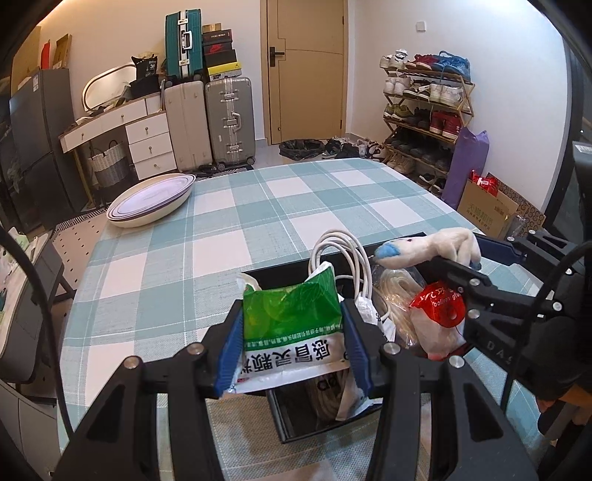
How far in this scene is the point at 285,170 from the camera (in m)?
0.503

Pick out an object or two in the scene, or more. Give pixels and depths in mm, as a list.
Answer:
- green-and-white sachet (291, 322): 105 mm
- black tray (276, 407): 91 mm
- red-and-white packet (439, 315): 133 mm
- desk (259, 207): 377 mm

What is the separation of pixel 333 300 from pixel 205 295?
17.2 cm

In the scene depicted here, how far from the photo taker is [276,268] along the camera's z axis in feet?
0.545

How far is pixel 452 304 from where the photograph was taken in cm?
14.0

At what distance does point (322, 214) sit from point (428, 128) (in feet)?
4.531

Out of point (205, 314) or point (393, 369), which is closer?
point (393, 369)

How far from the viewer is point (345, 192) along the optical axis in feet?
1.381

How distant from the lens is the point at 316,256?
0.511ft

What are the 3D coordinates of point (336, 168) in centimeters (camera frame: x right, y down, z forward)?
(10.1, -18.7, 51.9)

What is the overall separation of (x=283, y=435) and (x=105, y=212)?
1.963 m

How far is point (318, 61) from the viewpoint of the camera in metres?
1.755

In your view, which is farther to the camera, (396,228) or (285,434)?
(396,228)

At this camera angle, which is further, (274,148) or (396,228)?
(274,148)

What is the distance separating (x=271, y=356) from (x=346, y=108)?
8.896 feet

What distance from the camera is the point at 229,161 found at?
166.3 cm

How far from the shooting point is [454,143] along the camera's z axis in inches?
39.59

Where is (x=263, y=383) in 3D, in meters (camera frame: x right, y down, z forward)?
(-0.015, 0.067, 0.096)
